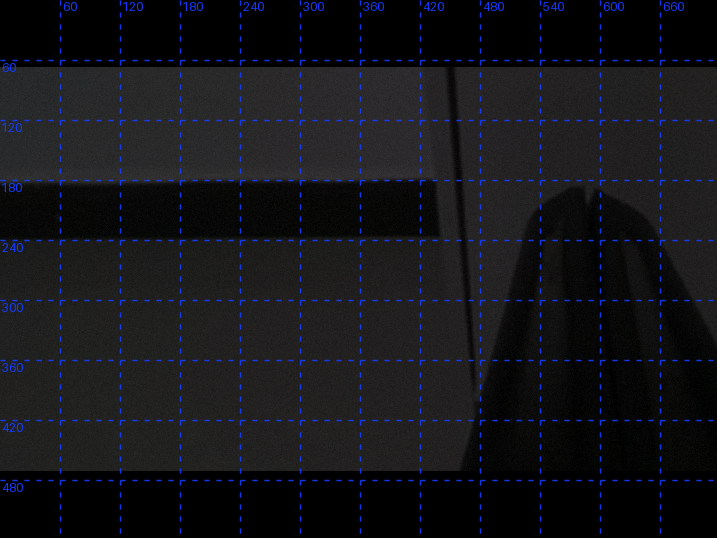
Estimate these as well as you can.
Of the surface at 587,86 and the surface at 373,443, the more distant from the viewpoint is the surface at 373,443.
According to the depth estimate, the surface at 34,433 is 61 cm from the camera.
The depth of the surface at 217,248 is 68 cm.
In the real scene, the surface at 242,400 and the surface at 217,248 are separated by 14 cm, point to point.
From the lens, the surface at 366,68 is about 55 cm away.
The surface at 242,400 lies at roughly 60 cm from the camera.
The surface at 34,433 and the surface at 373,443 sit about 23 cm from each other.
